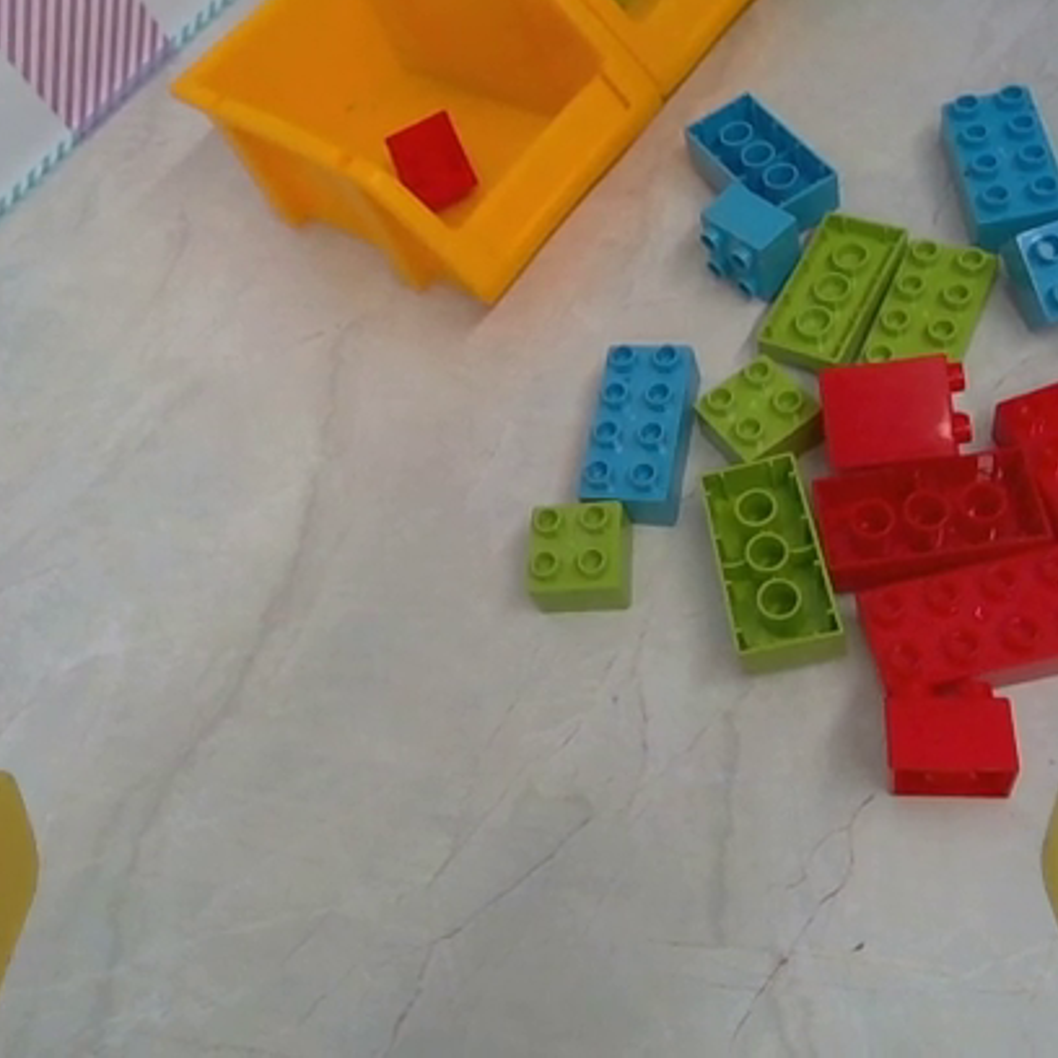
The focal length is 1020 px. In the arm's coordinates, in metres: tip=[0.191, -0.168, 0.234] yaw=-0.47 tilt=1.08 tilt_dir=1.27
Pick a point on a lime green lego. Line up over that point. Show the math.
Lime green lego: at (779, 589)
Spot straight below the gripper: (782, 1017)
Offset right in the picture ≈ 0.016 m
Offset up in the picture ≈ 0.114 m
Picture right, in the arm's axes = (cos(yaw), sin(yaw)) = (cos(-0.47), sin(-0.47)) = (0.892, -0.453)
Picture up, in the arm's axes = (-sin(yaw), cos(yaw)) = (0.453, 0.892)
Move = offset right × picture right + offset up × picture up = 0.016 × (0.892, -0.453) + 0.114 × (0.453, 0.892) = (0.066, 0.094) m
Goal = tip + move = (0.191, -0.168) + (0.066, 0.094) = (0.257, -0.074) m
Distance to move = √(0.066² + 0.094²) = 0.115 m
Lined up before moving (within 0.02 m)? 0.115 ≥ 0.02, so no
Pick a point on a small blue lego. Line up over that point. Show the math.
Small blue lego: at (652, 382)
Spot straight below the gripper: (782, 1017)
Offset right in the picture ≈ -0.016 m
Offset up in the picture ≈ 0.195 m
Picture right, in the arm's axes = (cos(yaw), sin(yaw)) = (cos(-0.47), sin(-0.47)) = (0.892, -0.453)
Picture up, in the arm's axes = (-sin(yaw), cos(yaw)) = (0.453, 0.892)
Move = offset right × picture right + offset up × picture up = -0.016 × (0.892, -0.453) + 0.195 × (0.453, 0.892) = (0.074, 0.181) m
Goal = tip + move = (0.191, -0.168) + (0.074, 0.181) = (0.265, 0.013) m
Distance to move = √(0.074² + 0.181²) = 0.196 m
Lined up before moving (within 0.02 m)? 0.196 ≥ 0.02, so no
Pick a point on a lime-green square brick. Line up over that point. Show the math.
Lime-green square brick: at (576, 540)
Spot straight below the gripper: (782, 1017)
Offset right in the picture ≈ -0.047 m
Offset up in the picture ≈ 0.140 m
Picture right, in the arm's axes = (cos(yaw), sin(yaw)) = (cos(-0.47), sin(-0.47)) = (0.892, -0.453)
Picture up, in the arm's axes = (-sin(yaw), cos(yaw)) = (0.453, 0.892)
Move = offset right × picture right + offset up × picture up = -0.047 × (0.892, -0.453) + 0.140 × (0.453, 0.892) = (0.021, 0.146) m
Goal = tip + move = (0.191, -0.168) + (0.021, 0.146) = (0.212, -0.022) m
Distance to move = √(0.021² + 0.146²) = 0.148 m
Lined up before moving (within 0.02 m)? 0.148 ≥ 0.02, so no
